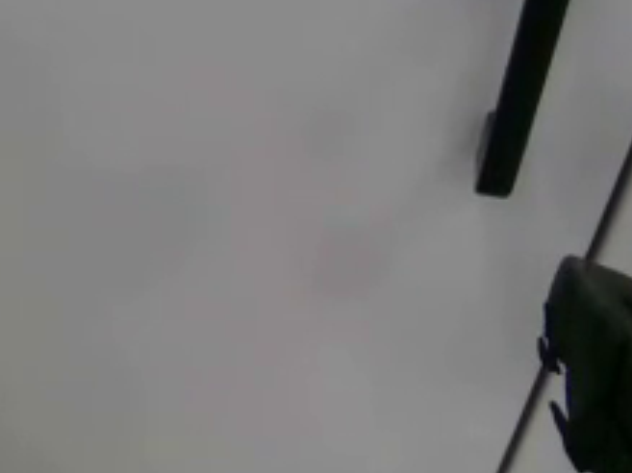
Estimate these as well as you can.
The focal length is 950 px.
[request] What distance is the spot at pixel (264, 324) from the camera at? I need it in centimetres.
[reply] About 38.5 cm.
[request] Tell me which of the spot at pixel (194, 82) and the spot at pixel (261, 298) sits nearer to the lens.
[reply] The spot at pixel (194, 82).
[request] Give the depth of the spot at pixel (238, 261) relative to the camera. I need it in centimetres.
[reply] About 36.8 cm.
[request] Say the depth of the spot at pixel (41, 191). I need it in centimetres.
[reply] About 36.4 cm.
